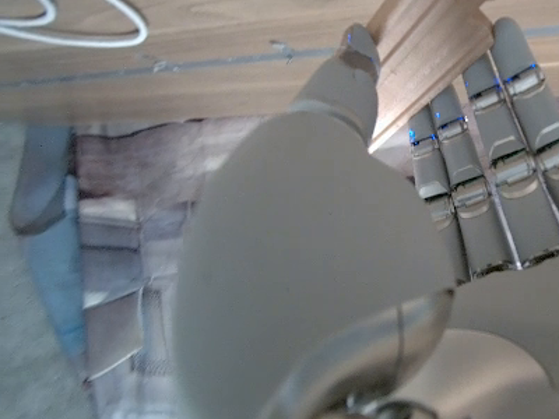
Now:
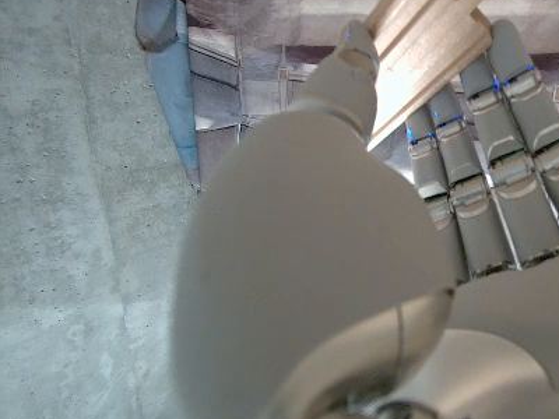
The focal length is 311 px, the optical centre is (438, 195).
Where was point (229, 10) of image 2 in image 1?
[130, 176]
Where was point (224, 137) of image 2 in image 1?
[121, 308]
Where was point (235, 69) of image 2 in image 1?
[135, 232]
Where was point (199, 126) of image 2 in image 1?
[88, 303]
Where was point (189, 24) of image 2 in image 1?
[80, 198]
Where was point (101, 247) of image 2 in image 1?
out of view
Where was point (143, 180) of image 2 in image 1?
[2, 389]
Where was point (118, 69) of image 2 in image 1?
out of view
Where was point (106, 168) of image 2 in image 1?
out of view
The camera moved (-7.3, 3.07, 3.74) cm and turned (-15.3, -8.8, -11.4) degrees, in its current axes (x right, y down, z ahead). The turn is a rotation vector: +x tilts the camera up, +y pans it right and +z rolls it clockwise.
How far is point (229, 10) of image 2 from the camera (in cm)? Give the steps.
Same point in image 1: (130, 176)
Lens distortion: small, but non-square pixels can throw off triangulation
Depth by eye ≈ 76.7 cm
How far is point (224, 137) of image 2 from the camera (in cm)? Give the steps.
Same point in image 1: (121, 308)
Lens distortion: small, but non-square pixels can throw off triangulation
Depth by eye ≈ 84.5 cm
